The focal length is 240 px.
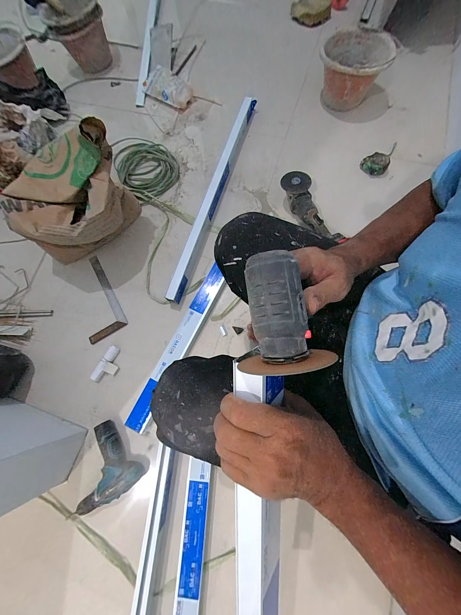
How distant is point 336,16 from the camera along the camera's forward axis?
3.627 feet

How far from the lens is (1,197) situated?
0.64m

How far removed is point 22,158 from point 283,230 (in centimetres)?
86.3

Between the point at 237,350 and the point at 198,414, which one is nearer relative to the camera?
the point at 198,414

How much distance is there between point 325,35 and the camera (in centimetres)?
111.7

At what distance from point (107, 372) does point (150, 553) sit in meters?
0.49

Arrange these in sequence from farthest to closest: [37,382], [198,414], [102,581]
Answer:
[37,382], [102,581], [198,414]

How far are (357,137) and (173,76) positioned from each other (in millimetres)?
832

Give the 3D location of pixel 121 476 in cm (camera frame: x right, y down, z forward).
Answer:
(-29.4, 45.5, 63.5)

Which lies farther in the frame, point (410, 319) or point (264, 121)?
point (264, 121)

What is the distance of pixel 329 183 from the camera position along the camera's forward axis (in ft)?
3.75

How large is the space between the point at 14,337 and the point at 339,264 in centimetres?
100.3

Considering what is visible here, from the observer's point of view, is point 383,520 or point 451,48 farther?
point 451,48

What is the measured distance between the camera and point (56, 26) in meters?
0.96

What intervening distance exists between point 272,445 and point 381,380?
0.14m

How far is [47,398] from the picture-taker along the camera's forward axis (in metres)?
0.74

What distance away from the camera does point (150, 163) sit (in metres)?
0.96

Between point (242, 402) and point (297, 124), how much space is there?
1158 mm

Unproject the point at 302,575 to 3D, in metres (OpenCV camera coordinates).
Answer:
(0.182, 0.674, 0.594)

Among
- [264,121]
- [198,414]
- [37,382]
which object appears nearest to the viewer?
[198,414]

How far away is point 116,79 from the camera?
1.10 metres

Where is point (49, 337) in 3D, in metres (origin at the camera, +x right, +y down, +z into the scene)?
(-0.605, 0.102, 0.790)

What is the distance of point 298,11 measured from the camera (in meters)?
1.04
